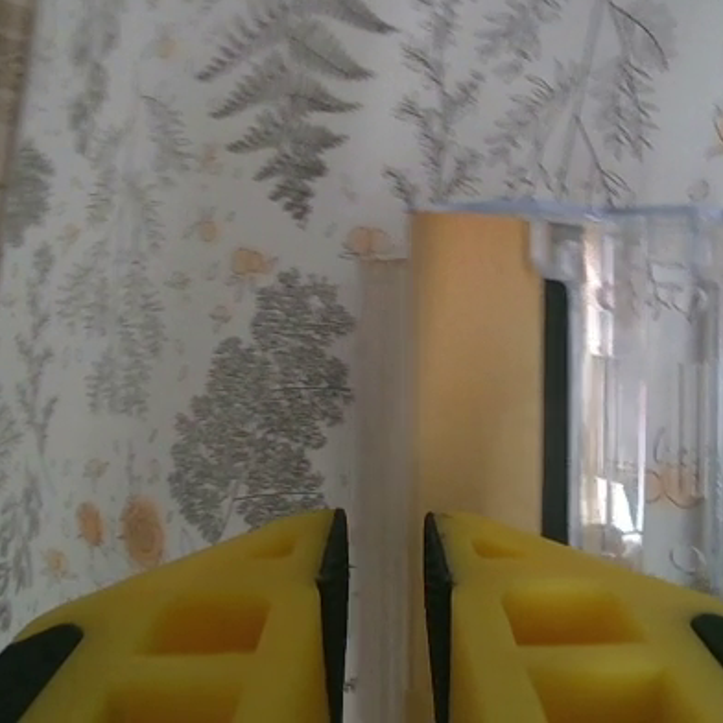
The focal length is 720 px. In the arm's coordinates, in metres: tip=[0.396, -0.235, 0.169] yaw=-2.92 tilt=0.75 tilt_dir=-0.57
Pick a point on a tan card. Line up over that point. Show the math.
Tan card: at (476, 373)
Where the gripper would land: (534, 472)
Error right in the image ≈ -0.005 m
Error up in the image ≈ 0.020 m
Image right, in the arm's axes = (cos(yaw), sin(yaw)) = (cos(-2.92), sin(-2.92)) = (-0.976, -0.220)
Image up, in the arm's axes = (-sin(yaw), cos(yaw)) = (0.220, -0.976)
Move = error right × image right + error up × image up = -0.005 × (-0.976, -0.220) + 0.020 × (0.220, -0.976) = (0.009, -0.018) m
Goal = tip + move = (0.396, -0.235) + (0.009, -0.018) = (0.405, -0.253) m
Length of the move = √(0.009² + (-0.018)²) = 0.02012 m
Already lined up (within 0.02 m)? 0.02012 ≥ 0.02, so no
